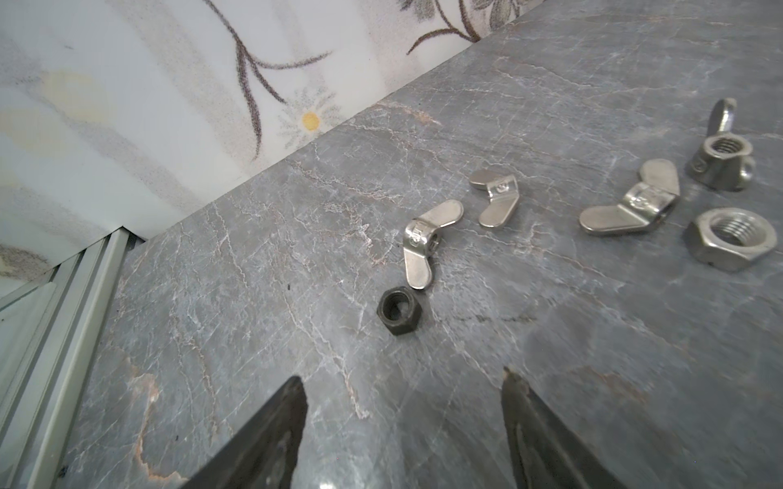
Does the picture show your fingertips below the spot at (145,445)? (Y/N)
N
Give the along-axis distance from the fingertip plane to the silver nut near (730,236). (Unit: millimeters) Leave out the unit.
45
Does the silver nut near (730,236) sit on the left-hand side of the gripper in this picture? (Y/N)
N
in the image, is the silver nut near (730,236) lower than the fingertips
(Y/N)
N
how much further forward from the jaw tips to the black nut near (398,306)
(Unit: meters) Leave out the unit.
0.060
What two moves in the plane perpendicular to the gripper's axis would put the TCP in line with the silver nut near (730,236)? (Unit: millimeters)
146 to the right; 32 up
